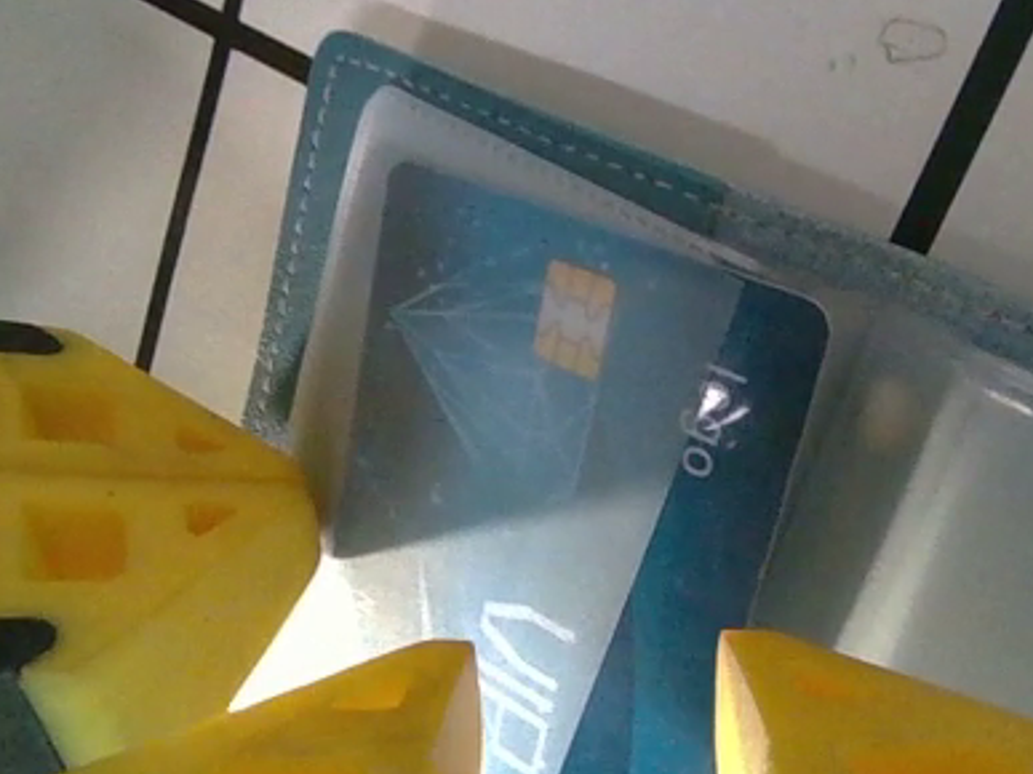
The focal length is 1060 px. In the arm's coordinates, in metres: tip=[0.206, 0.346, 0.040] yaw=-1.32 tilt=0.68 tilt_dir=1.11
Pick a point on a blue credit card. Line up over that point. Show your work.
Blue credit card: at (580, 417)
Where the gripper would land: (677, 634)
Offset right in the image ≈ -0.010 m
Offset up in the image ≈ 0.022 m
Image right, in the arm's axes = (cos(yaw), sin(yaw)) = (cos(-1.32), sin(-1.32)) = (0.248, -0.969)
Image up, in the arm's axes = (-sin(yaw), cos(yaw)) = (0.969, 0.248)
Move = offset right × image right + offset up × image up = -0.010 × (0.248, -0.969) + 0.022 × (0.969, 0.248) = (0.019, 0.015) m
Goal = tip + move = (0.206, 0.346) + (0.019, 0.015) = (0.225, 0.361) m
Distance to move = √(0.019² + 0.015²) = 0.024 m
Lined up to begin with (within 0.02 m)? 0.024 ≥ 0.02, so no
